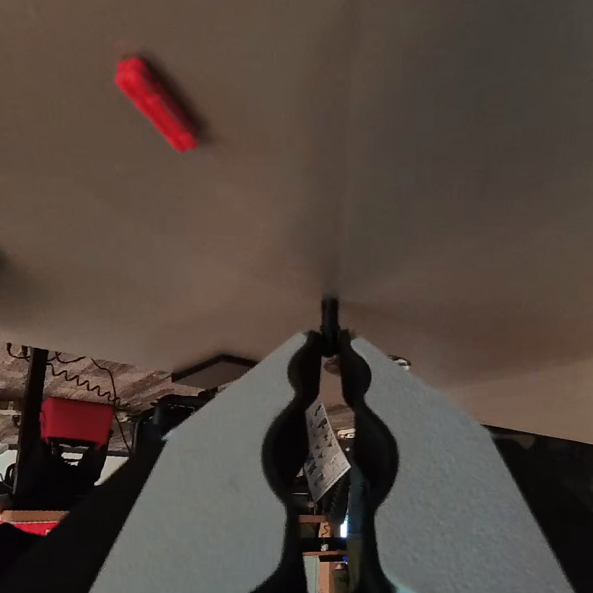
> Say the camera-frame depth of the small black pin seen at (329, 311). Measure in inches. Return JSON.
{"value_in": 6.1}
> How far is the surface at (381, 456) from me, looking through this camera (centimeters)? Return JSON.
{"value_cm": 9.3}
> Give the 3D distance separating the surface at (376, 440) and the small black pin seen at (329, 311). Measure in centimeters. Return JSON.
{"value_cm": 6.3}
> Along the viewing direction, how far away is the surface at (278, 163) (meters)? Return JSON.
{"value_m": 0.103}
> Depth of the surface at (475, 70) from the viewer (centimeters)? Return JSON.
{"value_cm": 8.1}
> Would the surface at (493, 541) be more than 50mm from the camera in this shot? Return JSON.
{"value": true}
